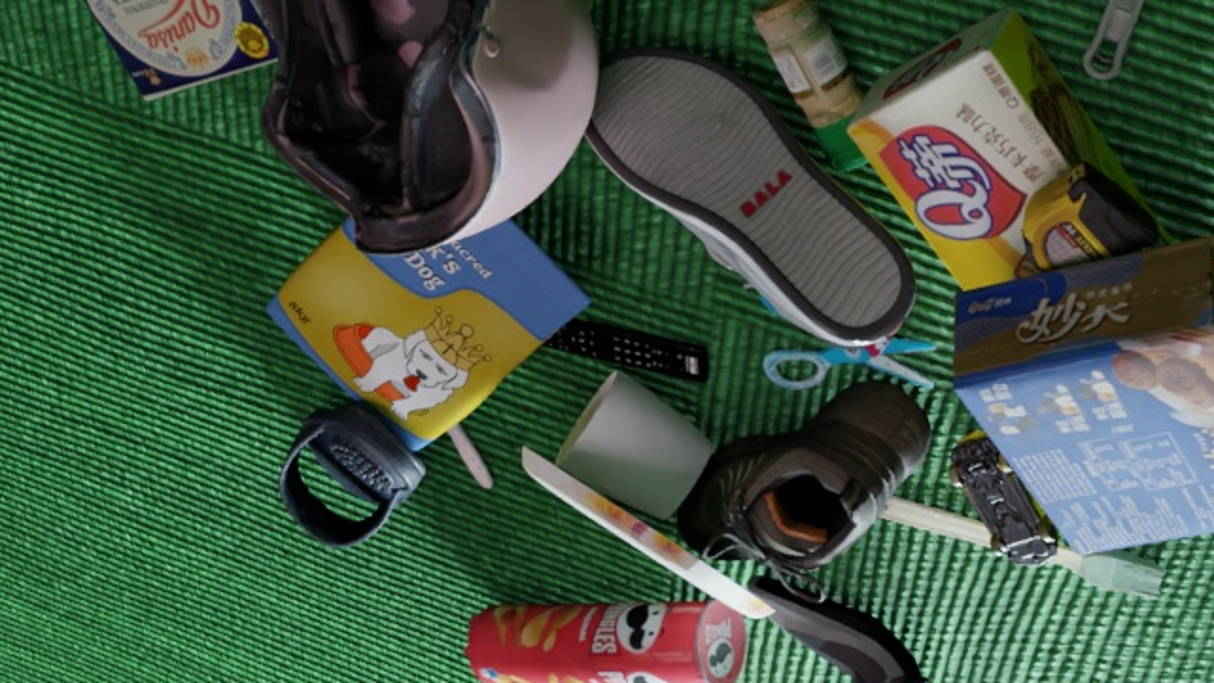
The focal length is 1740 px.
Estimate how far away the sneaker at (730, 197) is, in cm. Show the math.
Edges: (605, 66), (906, 319)
Physical span across the view ≈ 24.9 cm
Span in pixels = sqrt((906 - 605)^2 + (319 - 66)^2) = 393 px
Distance from the camera = focal length * physical span / span in pixels = 1740 * 24.9 / 393 = 110.2 cm
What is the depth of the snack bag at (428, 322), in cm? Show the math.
Edges: (340, 386), (515, 223)
Physical span across the view ≈ 16.7 cm
Span in pixels = sqrt((515 - 340)^2 + (386 - 223)^2) = 239 px
Distance from the camera = focal length * physical span / span in pixels = 1740 * 16.7 / 239 = 121.6 cm
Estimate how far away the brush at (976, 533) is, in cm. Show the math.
Edges: (882, 513), (1160, 585)
Physical span across the view ≈ 20.4 cm
Span in pixels = sqrt((1160 - 882)^2 + (585 - 513)^2) = 287 px
Distance from the camera = focal length * physical span / span in pixels = 1740 * 20.4 / 287 = 123.7 cm
